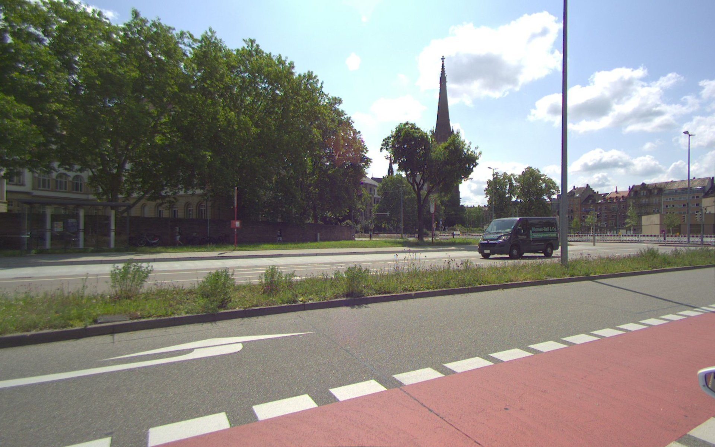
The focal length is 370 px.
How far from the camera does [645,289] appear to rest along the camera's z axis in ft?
28.8

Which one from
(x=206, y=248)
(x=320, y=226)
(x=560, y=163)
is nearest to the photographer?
(x=560, y=163)

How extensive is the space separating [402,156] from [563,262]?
2314 cm

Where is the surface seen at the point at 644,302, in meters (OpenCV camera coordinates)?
(5.68, 1.46, 7.31)

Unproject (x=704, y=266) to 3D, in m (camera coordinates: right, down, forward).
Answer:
(12.99, 1.47, 13.82)

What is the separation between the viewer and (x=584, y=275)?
35.3 ft

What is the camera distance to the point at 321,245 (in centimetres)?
2401

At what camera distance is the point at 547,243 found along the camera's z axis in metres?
20.6

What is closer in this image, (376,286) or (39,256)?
(376,286)

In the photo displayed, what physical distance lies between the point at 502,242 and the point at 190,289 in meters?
16.3

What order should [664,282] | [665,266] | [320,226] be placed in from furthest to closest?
[320,226]
[665,266]
[664,282]

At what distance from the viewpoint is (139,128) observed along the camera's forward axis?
2239cm

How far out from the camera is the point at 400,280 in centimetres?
828

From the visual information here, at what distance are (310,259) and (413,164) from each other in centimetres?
1862

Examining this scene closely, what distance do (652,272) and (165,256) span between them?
1931 cm

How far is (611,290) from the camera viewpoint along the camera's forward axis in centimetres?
863

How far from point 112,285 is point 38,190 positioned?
2487 inches

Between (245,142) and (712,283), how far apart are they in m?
32.0

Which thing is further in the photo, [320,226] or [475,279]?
[320,226]

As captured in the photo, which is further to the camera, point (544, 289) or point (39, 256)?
point (39, 256)

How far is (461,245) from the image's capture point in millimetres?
26488

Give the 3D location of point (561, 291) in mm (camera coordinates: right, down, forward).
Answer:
(4666, 1454, 8507)

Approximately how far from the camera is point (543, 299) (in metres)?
7.51
